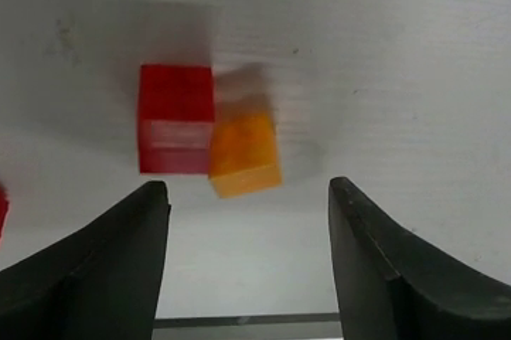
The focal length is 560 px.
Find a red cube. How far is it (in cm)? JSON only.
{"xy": [174, 126], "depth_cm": 11.7}
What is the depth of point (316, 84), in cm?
13.2
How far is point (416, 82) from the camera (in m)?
0.136
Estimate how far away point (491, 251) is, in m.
0.219
